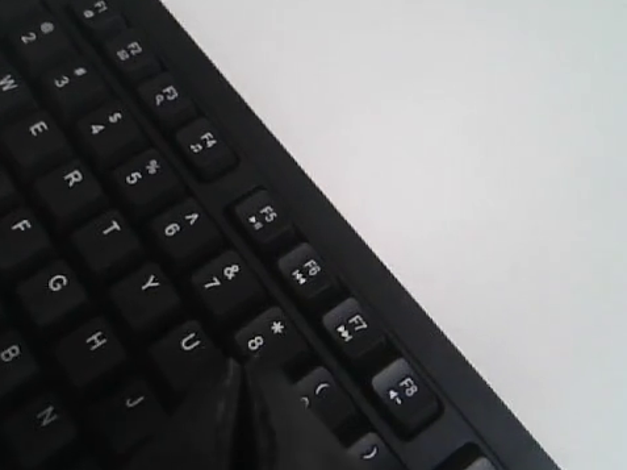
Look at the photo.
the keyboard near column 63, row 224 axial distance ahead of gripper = 7 centimeters
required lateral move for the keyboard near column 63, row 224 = left
